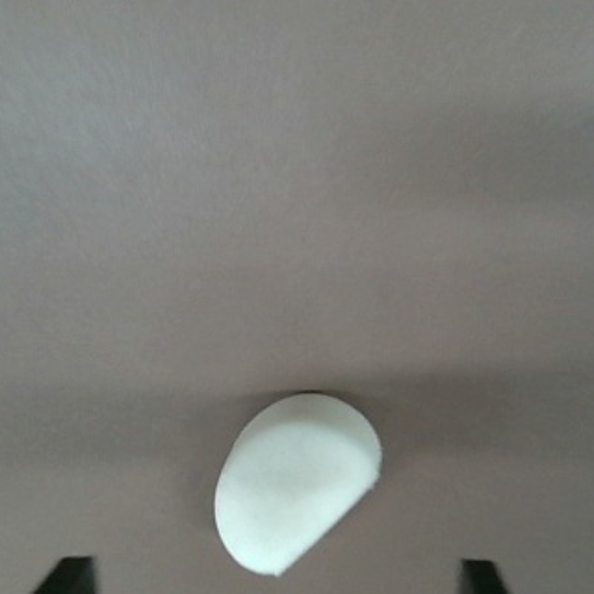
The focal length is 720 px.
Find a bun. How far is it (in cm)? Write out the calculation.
Pixel: (294, 483)
Edges: (223, 543), (356, 410)
Size in the image = sqrt((356 - 223)^2 + (543 - 410)^2) = 188 px
True size ≈ 6.5 cm
Depth = focal length * true size / size in the image = 720 * 6.5 / 188 = 24.9 cm
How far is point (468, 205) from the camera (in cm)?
24.7
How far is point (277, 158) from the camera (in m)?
0.246
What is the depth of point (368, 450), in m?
0.249
